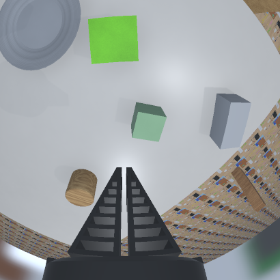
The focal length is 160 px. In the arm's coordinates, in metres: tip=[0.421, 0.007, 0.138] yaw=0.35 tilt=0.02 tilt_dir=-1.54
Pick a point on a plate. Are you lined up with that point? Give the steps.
Plate: pixel (38, 23)
Spot straight below the gripper: (124, 114)
Error right in the image ≈ -0.128 m
Error up in the image ≈ 0.154 m
Image right, in the arm's axes = (cos(yaw), sin(yaw)) = (cos(0.35), sin(0.35)) = (0.939, 0.343)
Image up, in the arm's axes = (-sin(yaw), cos(yaw)) = (-0.343, 0.939)
Move = error right × image right + error up × image up = -0.128 × (0.939, 0.343) + 0.154 × (-0.343, 0.939) = (-0.173, 0.101) m
Goal = tip + move = (0.421, 0.007) + (-0.173, 0.101) = (0.248, 0.108) m
Length of the move = √((-0.173)² + 0.101²) = 0.200 m
Lined up (within 0.02 m)? 0.200 ≥ 0.02, so no
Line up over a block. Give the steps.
Block: pixel (147, 122)
Spot straight below the gripper: (124, 114)
Error right in the image ≈ 0.032 m
Error up in the image ≈ 0.004 m
Image right, in the arm's axes = (cos(yaw), sin(yaw)) = (cos(0.35), sin(0.35)) = (0.939, 0.343)
Image up, in the arm's axes = (-sin(yaw), cos(yaw)) = (-0.343, 0.939)
Move = error right × image right + error up × image up = 0.032 × (0.939, 0.343) + 0.004 × (-0.343, 0.939) = (0.029, 0.015) m
Goal = tip + move = (0.421, 0.007) + (0.029, 0.015) = (0.450, 0.022) m
Length of the move = √(0.029² + 0.015²) = 0.033 m
Lined up already (within 0.02 m)? 0.033 ≥ 0.02, so no
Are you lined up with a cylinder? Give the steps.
Cylinder: pixel (81, 188)
Spot straight below the gripper: (124, 114)
Error right in the image ≈ -0.076 m
Error up in the image ≈ -0.119 m
Image right, in the arm's axes = (cos(yaw), sin(yaw)) = (cos(0.35), sin(0.35)) = (0.939, 0.343)
Image up, in the arm's axes = (-sin(yaw), cos(yaw)) = (-0.343, 0.939)
Move = error right × image right + error up × image up = -0.076 × (0.939, 0.343) + (-0.119) × (-0.343, 0.939) = (-0.031, -0.138) m
Goal = tip + move = (0.421, 0.007) + (-0.031, -0.138) = (0.390, -0.131) m
Length of the move = √((-0.031)² + (-0.138)²) = 0.141 m
Lined up (within 0.02 m)? 0.141 ≥ 0.02, so no
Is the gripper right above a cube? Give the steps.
Cube: pixel (113, 39)
Spot straight below the gripper: (124, 114)
Error right in the image ≈ -0.011 m
Error up in the image ≈ 0.113 m
Image right, in the arm's axes = (cos(yaw), sin(yaw)) = (cos(0.35), sin(0.35)) = (0.939, 0.343)
Image up, in the arm's axes = (-sin(yaw), cos(yaw)) = (-0.343, 0.939)
Move = error right × image right + error up × image up = -0.011 × (0.939, 0.343) + 0.113 × (-0.343, 0.939) = (-0.049, 0.102) m
Goal = tip + move = (0.421, 0.007) + (-0.049, 0.102) = (0.372, 0.109) m
Length of the move = √((-0.049)² + 0.102²) = 0.113 m
Lined up (within 0.02 m)? 0.113 ≥ 0.02, so no
